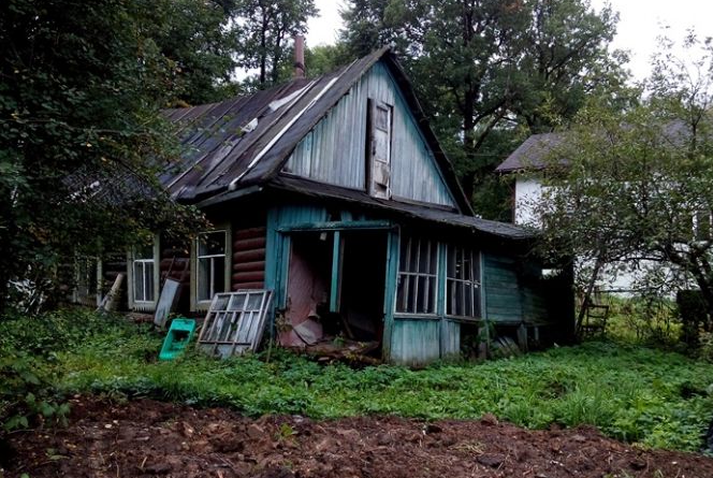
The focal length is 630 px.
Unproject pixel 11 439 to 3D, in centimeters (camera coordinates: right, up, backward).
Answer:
(-233, -136, -427)

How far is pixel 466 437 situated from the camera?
5275 millimetres

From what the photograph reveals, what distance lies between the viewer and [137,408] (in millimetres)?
5409

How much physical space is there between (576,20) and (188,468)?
1113 inches

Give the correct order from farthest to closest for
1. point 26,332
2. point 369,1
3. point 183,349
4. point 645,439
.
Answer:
point 369,1, point 183,349, point 645,439, point 26,332

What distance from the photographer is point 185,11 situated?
16.3 meters

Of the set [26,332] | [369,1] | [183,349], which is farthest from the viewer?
[369,1]

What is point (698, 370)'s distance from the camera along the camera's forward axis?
9.56m

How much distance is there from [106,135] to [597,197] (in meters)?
9.64

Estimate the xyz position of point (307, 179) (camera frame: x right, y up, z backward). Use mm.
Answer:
(-907, 1098, -11611)

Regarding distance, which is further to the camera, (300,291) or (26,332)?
(300,291)

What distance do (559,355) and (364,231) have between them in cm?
464

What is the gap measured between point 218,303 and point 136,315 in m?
3.20

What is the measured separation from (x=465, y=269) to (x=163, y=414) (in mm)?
7363

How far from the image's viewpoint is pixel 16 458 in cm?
403

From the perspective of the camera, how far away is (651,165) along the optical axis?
11.6 m

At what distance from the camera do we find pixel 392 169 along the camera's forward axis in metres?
14.0

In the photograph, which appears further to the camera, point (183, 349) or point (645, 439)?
point (183, 349)

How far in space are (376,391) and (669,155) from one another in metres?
7.52

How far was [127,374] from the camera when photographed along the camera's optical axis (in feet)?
23.8

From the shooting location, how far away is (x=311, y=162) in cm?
1176

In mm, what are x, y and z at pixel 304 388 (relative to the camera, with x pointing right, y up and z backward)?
(-616, -1767, -7439)
